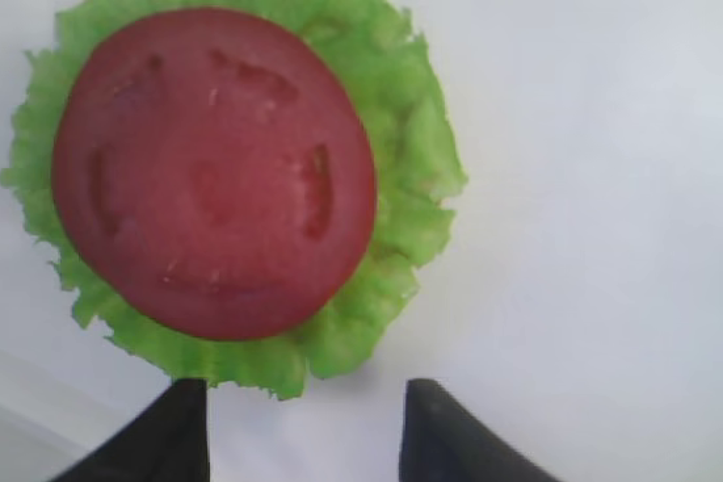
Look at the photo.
1. Tell me the distance from the camera to the red tomato slice.
Roughly 156 millimetres.
2. 200 millimetres wide hole, the red tomato slice pass or not
Return a boolean.
True
